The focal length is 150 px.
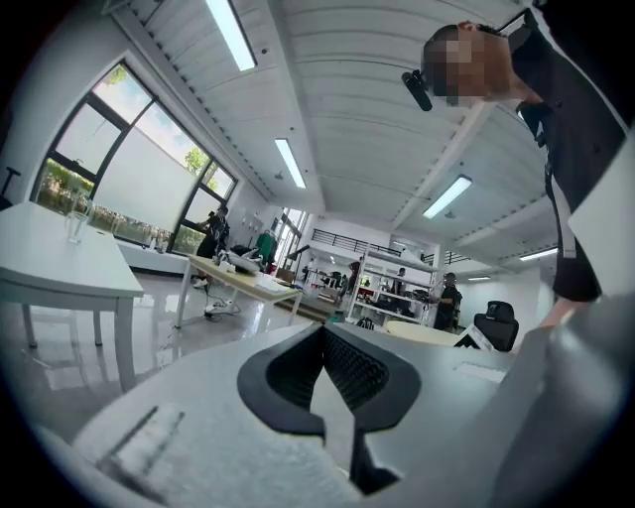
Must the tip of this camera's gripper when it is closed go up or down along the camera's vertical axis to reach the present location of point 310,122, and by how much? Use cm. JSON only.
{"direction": "up", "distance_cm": 178.2}

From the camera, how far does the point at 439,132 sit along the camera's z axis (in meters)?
1.174

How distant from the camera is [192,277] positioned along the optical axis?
2544 mm

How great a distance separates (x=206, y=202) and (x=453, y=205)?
16.555ft

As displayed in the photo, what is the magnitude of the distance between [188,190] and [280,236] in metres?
3.298

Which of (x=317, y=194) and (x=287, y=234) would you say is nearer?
(x=317, y=194)

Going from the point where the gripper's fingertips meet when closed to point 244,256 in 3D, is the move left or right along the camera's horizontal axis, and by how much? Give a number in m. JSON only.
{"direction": "left", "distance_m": 0.716}

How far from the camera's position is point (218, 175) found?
9.248 feet

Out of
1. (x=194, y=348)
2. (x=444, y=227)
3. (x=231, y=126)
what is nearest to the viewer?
(x=194, y=348)

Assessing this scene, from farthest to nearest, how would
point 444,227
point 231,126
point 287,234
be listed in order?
point 287,234, point 444,227, point 231,126

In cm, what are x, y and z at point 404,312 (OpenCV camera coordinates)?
(193.1, 140.5, 301.9)

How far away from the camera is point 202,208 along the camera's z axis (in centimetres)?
273.6

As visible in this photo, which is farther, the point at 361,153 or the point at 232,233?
the point at 232,233

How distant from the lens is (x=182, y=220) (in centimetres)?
232.2

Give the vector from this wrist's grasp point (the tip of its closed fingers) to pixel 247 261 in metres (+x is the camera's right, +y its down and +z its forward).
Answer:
(-0.685, 0.049, 1.221)

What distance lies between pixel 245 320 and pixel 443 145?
3.495m

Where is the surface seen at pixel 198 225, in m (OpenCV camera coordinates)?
(-2.587, -0.534, 2.697)

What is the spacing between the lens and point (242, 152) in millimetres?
2628

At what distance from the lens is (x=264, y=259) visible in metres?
4.549

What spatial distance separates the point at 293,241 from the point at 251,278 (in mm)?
4249

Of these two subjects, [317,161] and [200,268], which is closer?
[200,268]

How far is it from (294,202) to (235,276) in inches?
139.22

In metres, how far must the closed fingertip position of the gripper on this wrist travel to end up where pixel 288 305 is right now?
3.449

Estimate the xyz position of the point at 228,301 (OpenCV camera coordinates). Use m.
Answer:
(-1.551, 0.866, 2.268)

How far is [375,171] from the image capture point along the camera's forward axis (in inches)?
88.52

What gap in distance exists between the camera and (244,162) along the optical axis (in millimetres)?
2925

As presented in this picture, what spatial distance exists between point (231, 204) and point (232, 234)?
770 mm
